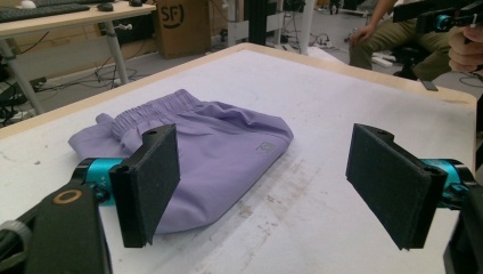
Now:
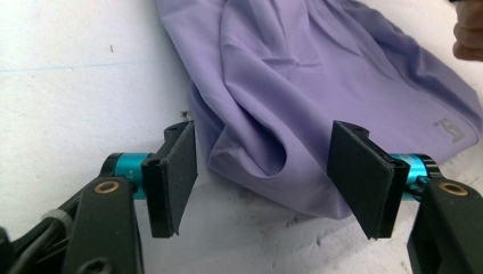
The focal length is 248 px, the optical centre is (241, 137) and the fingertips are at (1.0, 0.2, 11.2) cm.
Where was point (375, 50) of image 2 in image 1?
[221, 124]
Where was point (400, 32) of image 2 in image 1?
[227, 109]
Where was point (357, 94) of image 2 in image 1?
[213, 156]
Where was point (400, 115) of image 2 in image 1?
[239, 154]
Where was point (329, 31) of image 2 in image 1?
[187, 131]
